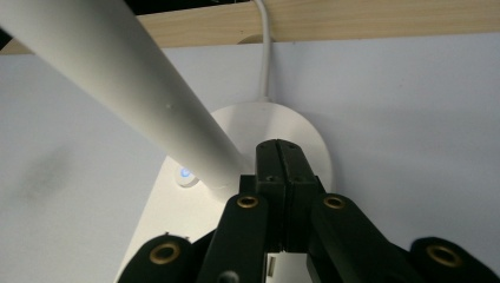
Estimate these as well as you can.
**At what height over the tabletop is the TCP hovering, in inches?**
2 inches.

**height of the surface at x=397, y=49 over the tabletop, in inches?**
0 inches.

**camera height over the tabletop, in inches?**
6 inches.

